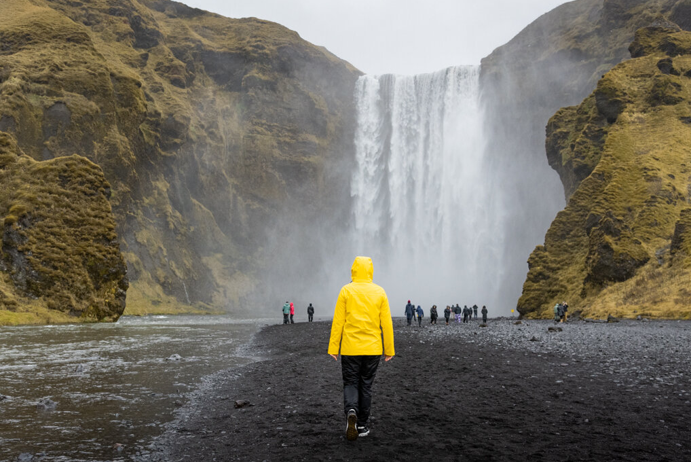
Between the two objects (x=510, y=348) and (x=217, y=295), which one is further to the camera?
(x=217, y=295)

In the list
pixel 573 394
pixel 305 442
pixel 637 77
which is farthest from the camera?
pixel 637 77

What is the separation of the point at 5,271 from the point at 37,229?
3.94 metres

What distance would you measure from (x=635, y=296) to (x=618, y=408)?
2569 cm

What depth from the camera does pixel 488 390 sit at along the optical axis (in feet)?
29.5

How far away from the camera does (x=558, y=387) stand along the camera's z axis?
895 centimetres

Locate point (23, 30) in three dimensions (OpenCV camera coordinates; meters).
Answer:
(-39.58, -24.63, 62.96)

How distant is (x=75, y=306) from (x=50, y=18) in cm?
4735

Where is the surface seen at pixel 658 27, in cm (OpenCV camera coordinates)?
(3000, -1949, 4892)

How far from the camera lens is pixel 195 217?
78065 mm

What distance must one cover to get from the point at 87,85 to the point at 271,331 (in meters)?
49.1

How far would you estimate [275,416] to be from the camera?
744 centimetres

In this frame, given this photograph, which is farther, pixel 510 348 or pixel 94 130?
pixel 94 130

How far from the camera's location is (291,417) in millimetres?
7371

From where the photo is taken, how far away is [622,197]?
117 ft

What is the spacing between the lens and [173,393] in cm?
963

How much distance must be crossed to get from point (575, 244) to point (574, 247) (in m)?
0.24

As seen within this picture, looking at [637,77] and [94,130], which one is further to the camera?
[94,130]

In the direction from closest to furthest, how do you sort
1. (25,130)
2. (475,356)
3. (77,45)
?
(475,356) < (25,130) < (77,45)

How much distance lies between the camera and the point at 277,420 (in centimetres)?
718

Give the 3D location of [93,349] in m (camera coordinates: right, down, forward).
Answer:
(-8.81, 4.15, 17.75)

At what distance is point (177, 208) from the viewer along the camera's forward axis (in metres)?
76.4

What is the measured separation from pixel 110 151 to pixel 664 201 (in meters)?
59.4
